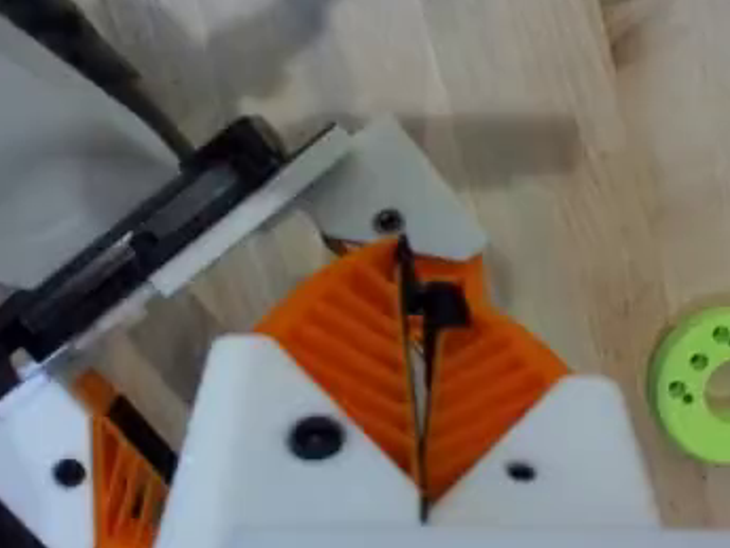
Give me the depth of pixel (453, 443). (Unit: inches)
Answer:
6.2 in
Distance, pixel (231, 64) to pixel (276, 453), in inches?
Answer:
12.0 in
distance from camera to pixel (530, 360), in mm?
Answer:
173 mm
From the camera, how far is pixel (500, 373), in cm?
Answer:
17.2 cm
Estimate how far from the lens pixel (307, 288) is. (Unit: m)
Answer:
0.181 m
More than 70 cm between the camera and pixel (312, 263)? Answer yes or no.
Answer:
no
